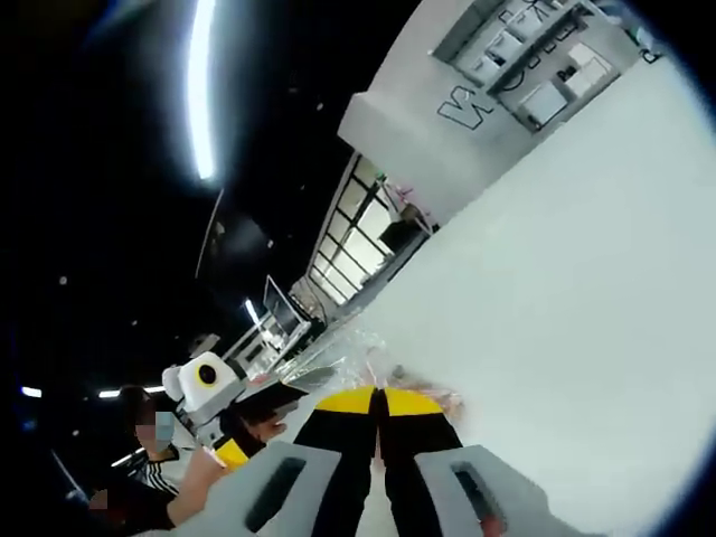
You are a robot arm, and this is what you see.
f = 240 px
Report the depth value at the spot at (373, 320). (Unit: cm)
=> 65.7 centimetres.
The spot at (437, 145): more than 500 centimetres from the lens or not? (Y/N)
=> N.
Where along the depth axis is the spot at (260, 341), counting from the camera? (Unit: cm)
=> 556.3 centimetres.
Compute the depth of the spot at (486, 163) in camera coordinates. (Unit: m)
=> 2.174 metres.
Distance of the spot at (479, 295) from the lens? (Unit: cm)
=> 24.6 centimetres.
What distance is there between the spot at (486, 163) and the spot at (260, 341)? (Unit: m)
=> 6.155 metres.
